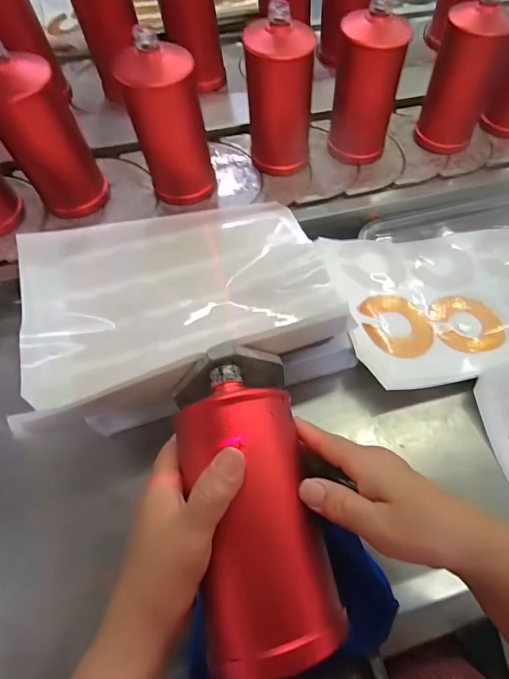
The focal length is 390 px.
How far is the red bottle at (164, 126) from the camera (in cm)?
49.5
